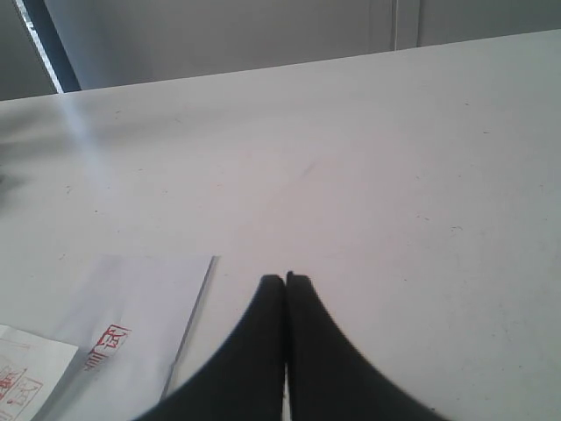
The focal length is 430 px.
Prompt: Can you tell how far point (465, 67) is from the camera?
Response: 64.5 centimetres

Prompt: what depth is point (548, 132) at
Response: 45.8 centimetres

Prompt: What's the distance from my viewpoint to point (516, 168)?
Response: 41.2 centimetres

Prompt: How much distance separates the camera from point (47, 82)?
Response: 89.7 centimetres

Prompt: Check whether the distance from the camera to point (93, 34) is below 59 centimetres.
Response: nope

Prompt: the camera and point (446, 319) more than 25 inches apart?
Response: nope

